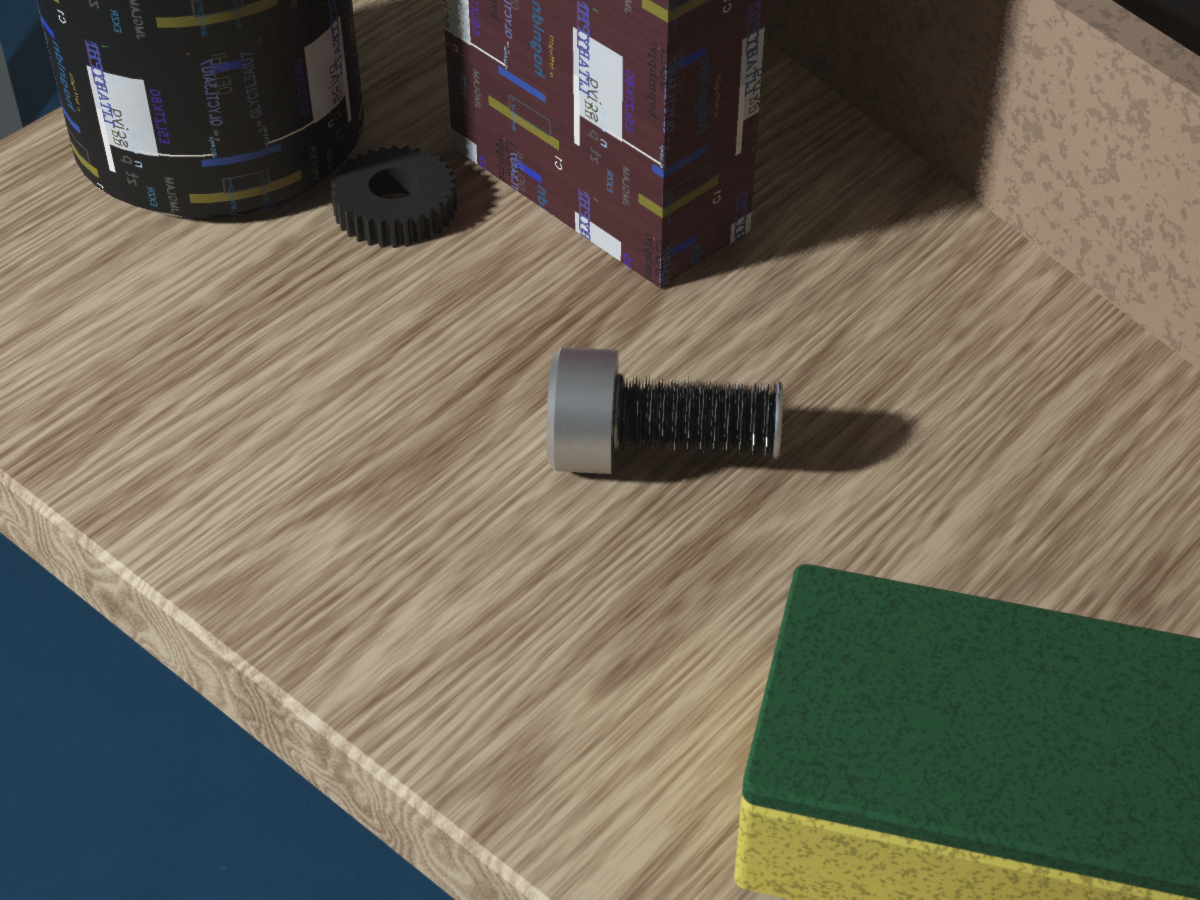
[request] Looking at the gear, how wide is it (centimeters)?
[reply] 3.5 centimeters
